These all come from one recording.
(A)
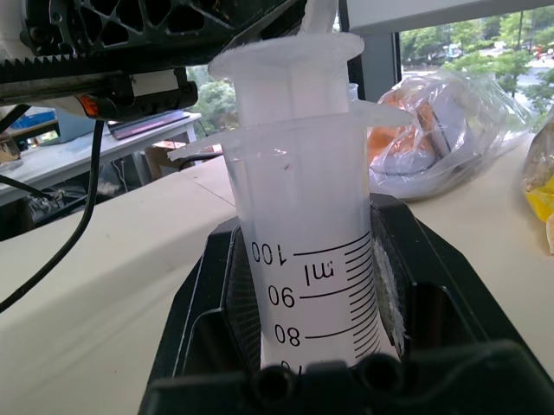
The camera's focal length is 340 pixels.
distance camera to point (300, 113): 7.2 cm
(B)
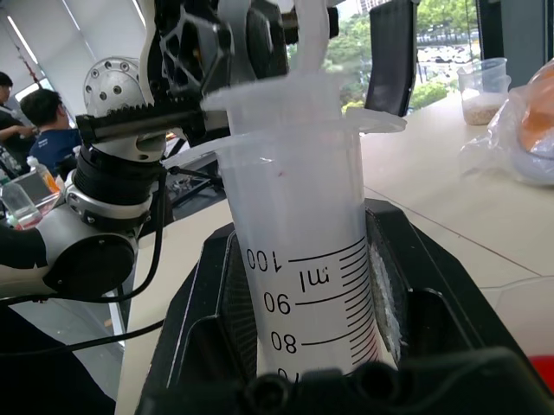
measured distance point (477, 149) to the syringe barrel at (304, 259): 48.6 cm
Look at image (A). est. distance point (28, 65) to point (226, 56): 5.3 cm
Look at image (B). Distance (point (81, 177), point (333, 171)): 23.2 cm
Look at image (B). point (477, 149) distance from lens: 46.4 cm
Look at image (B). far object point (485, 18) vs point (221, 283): point (485, 18)
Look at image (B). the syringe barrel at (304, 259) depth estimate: 7.3 cm
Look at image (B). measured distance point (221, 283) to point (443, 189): 44.5 cm
